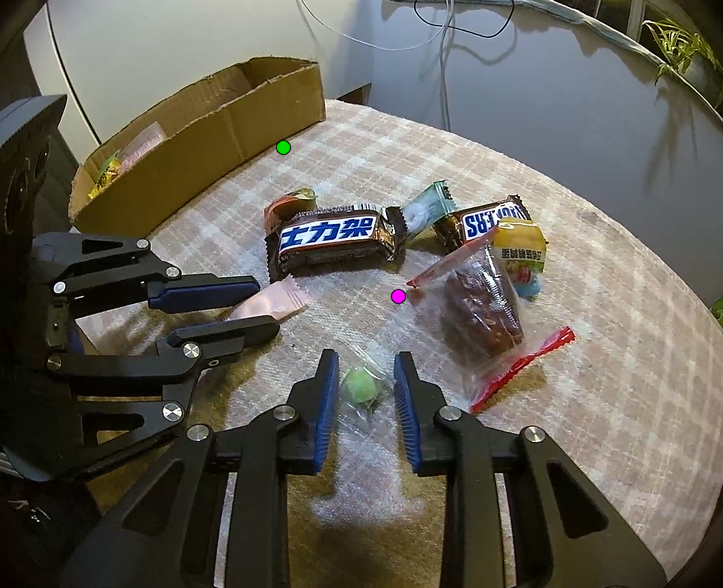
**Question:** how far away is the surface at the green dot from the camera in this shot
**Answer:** 22.5 cm from the camera.

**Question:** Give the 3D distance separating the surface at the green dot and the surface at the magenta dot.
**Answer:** I get 17.9 cm.

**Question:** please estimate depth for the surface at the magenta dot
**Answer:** Close to 14.9 cm.

